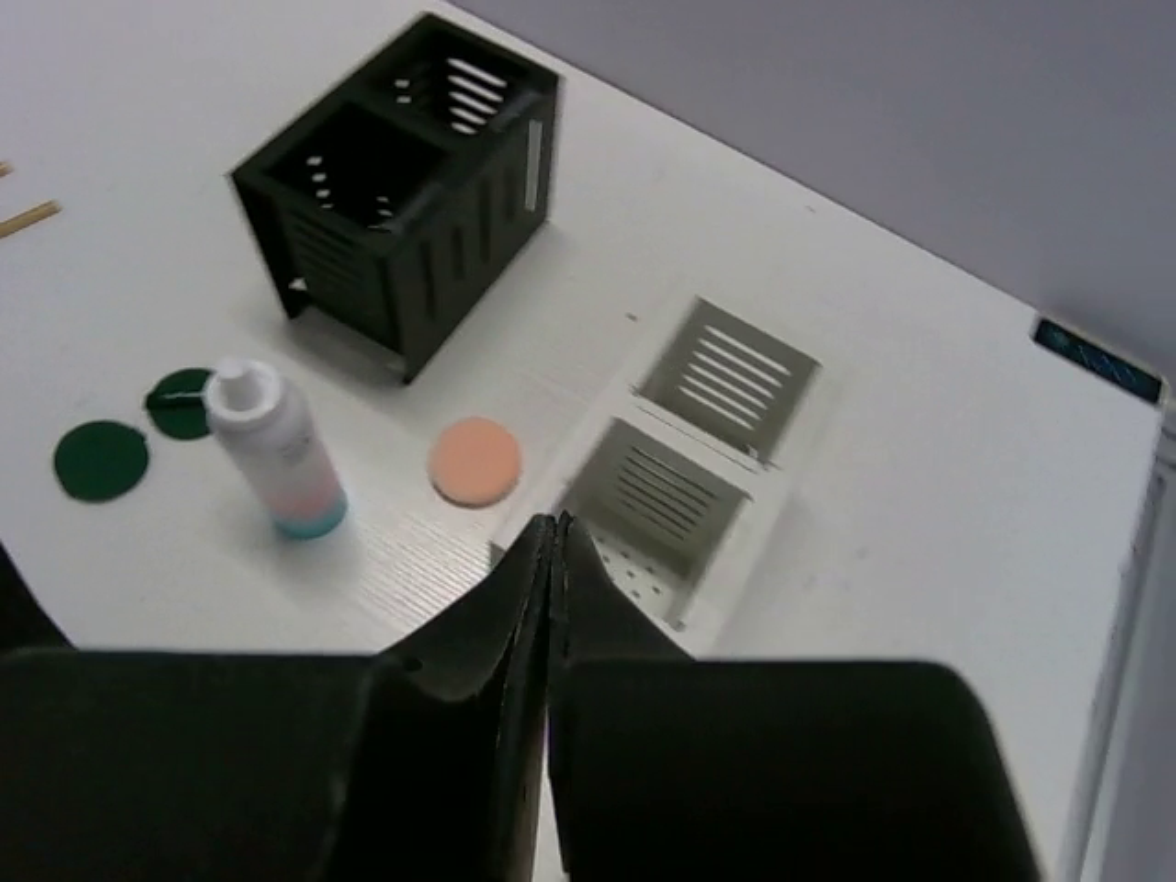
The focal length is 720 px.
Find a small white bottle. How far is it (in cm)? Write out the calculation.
Position in the image: (260, 414)
Edge pixels: (240, 469), (311, 421)
Span in pixels = sqrt((311 - 240)**2 + (469 - 421)**2) = 86 px
Actual span ~ 4.2 cm
Depth = focal length * actual span / span in pixels = 720 * 4.2 / 86 = 35.2 cm
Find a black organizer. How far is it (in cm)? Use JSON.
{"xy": [447, 192], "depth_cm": 40.7}
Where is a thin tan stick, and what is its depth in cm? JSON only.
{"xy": [46, 210], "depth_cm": 52.2}
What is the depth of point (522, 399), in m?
0.500
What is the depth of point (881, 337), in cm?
56.3
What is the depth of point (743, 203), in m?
0.611
